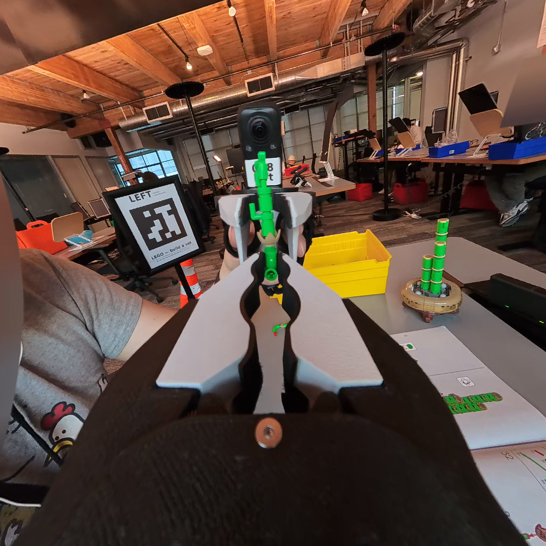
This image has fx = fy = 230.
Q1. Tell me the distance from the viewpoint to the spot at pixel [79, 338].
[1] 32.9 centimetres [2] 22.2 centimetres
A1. [1] 32.9 centimetres

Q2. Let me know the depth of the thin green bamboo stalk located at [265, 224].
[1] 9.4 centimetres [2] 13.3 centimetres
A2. [2] 13.3 centimetres

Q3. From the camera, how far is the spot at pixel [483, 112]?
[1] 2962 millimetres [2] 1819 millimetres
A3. [2] 1819 millimetres

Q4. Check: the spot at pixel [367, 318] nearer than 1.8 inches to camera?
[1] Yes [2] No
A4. [2] No

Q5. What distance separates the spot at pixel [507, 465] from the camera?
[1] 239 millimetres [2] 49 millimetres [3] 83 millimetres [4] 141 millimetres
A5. [1] 239 millimetres

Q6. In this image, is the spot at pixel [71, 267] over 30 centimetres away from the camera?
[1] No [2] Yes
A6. [2] Yes

